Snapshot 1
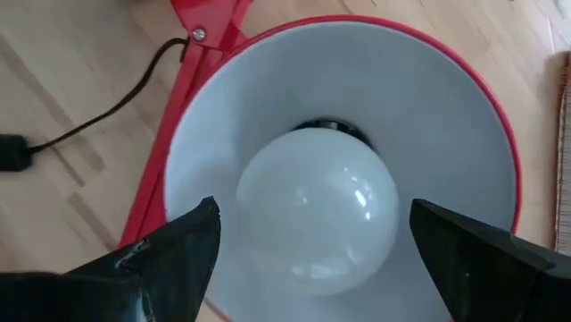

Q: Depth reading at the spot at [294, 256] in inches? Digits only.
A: 4.0
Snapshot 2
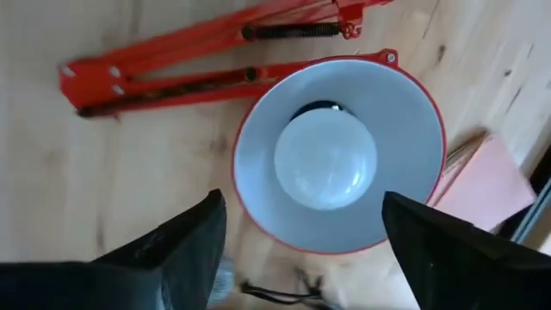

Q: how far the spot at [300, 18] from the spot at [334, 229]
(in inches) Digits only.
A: 6.0
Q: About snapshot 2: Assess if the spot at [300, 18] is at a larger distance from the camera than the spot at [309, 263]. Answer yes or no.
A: no
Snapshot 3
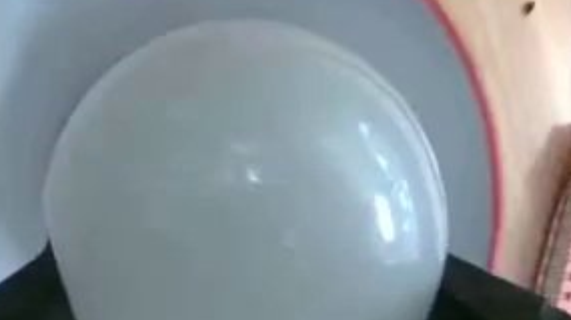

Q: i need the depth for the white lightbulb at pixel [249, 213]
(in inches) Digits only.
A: 3.1
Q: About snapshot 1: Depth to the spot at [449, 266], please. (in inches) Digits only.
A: 3.3
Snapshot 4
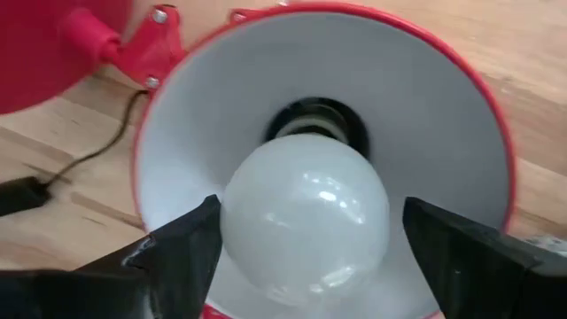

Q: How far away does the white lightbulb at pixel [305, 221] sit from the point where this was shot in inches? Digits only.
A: 3.4
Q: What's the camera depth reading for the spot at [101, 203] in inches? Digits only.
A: 9.9
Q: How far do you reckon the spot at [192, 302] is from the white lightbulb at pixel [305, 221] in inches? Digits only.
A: 1.5
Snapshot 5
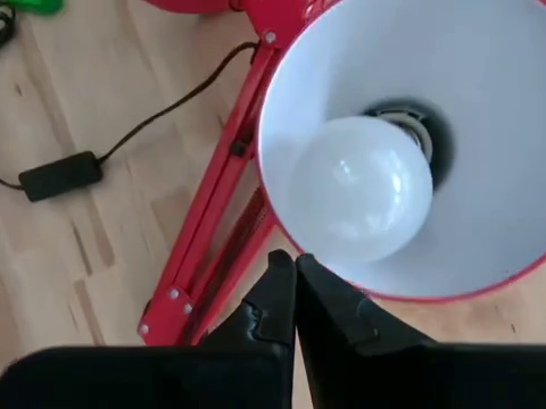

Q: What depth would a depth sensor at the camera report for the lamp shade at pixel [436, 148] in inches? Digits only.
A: 6.4
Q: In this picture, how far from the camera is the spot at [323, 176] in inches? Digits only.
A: 5.6
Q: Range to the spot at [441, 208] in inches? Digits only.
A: 6.0
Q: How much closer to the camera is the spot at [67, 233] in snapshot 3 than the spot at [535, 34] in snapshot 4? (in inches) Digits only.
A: 4.4
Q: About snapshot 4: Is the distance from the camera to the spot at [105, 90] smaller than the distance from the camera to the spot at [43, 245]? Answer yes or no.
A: yes
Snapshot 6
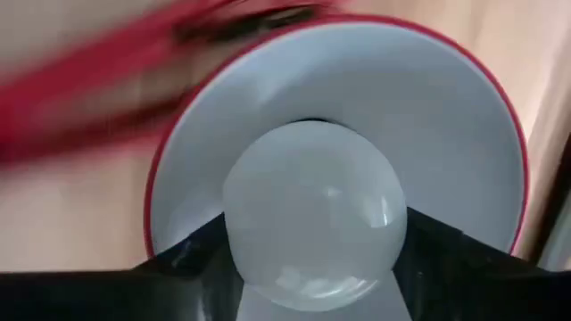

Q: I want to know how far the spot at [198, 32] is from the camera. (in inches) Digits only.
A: 7.2
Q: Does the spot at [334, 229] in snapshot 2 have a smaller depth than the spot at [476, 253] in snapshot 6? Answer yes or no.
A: no
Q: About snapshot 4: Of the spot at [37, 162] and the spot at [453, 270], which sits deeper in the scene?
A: spot at [37, 162]
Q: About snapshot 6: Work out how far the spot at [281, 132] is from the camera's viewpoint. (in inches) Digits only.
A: 3.3
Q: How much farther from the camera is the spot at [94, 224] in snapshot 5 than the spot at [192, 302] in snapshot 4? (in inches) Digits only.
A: 8.4
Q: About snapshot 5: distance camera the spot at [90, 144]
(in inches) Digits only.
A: 11.7
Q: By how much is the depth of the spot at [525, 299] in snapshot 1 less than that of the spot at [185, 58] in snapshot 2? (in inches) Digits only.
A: 6.3
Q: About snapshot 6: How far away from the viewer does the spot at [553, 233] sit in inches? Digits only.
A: 12.4
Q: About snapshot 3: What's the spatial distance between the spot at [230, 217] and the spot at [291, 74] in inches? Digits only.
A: 0.7
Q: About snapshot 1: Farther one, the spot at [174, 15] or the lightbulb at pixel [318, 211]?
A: spot at [174, 15]
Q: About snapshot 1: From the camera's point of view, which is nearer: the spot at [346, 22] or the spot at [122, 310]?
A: spot at [122, 310]
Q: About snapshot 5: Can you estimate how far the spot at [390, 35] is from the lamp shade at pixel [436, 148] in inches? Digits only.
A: 2.0
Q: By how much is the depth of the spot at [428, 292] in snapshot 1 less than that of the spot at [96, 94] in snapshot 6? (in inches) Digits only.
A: 2.3
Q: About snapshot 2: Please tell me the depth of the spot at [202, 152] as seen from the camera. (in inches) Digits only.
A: 10.9
